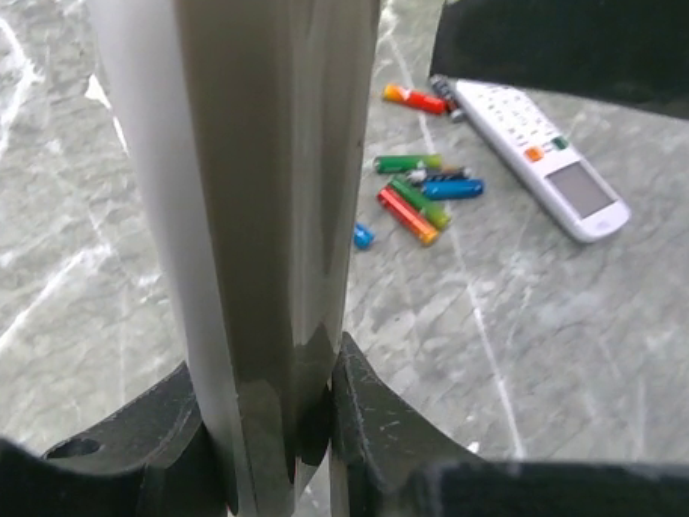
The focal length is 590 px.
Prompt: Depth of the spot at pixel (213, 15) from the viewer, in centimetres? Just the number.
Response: 3.9

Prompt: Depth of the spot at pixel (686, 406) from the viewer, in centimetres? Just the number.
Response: 34.4

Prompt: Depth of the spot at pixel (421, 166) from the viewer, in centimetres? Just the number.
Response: 37.8

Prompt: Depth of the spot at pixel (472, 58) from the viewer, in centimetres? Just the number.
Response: 12.6

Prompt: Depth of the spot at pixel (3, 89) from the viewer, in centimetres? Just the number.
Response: 33.3

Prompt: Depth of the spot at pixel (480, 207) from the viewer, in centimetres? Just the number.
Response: 38.2

